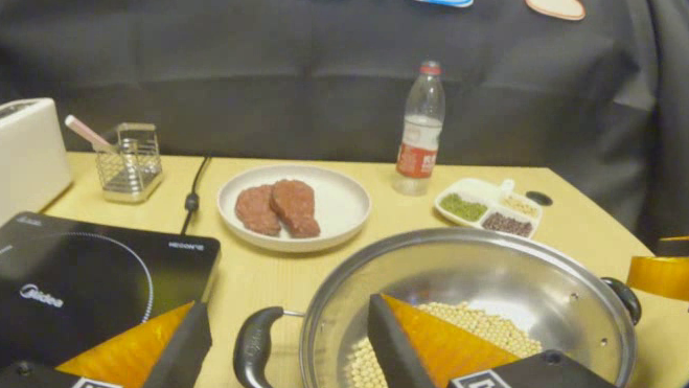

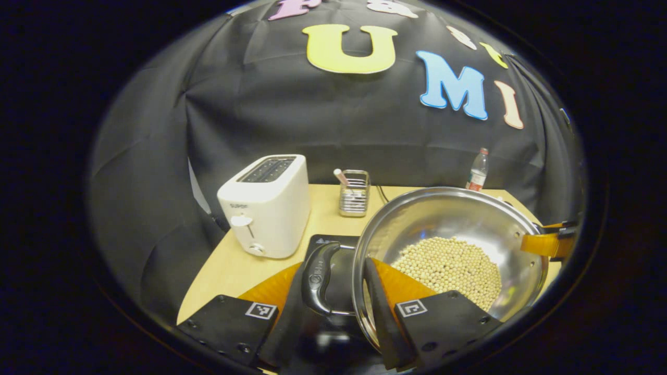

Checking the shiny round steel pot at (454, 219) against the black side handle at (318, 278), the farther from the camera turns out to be the shiny round steel pot.
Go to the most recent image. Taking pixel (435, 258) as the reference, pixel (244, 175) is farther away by 0.123 m.
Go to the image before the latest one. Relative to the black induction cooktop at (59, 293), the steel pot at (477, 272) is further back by 0.123 m.
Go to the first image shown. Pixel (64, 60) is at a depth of 0.437 m.
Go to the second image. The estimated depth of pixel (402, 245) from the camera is 0.204 m.
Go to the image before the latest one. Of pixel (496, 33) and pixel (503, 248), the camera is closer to pixel (503, 248).
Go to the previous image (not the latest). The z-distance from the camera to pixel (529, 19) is 0.555 m.
